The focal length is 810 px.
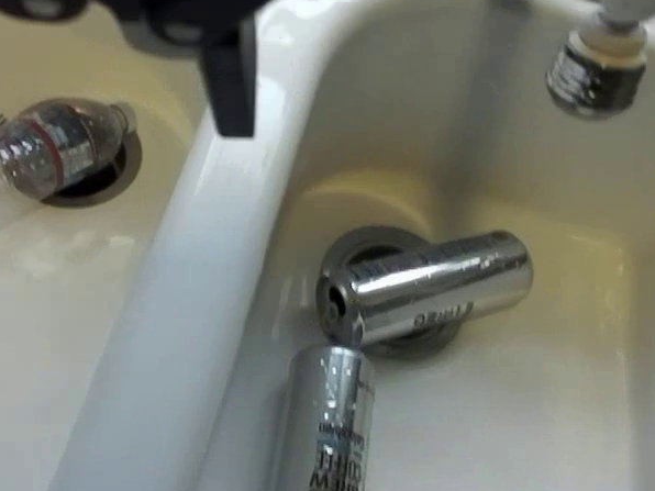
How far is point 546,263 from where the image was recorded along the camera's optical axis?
16.50 inches

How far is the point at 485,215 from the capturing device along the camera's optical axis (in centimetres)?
42.1

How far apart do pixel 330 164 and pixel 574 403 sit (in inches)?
6.41

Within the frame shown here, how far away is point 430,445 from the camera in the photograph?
359 millimetres

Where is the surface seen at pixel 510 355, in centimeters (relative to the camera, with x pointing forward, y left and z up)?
(38.9, -8.7, -5.2)

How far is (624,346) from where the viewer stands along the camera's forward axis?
40.7 cm

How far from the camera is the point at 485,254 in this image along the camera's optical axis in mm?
356

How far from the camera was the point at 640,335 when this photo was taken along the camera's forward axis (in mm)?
403

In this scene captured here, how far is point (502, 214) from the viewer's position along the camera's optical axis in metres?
0.423

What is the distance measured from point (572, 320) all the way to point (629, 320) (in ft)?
0.104

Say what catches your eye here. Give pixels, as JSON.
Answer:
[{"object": "white double sink", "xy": [150, 380]}]

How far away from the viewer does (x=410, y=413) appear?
1.192ft

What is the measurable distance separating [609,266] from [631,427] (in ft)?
0.280

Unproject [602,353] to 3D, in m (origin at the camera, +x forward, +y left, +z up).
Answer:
(0.402, -0.136, -0.053)

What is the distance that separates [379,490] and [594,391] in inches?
4.74
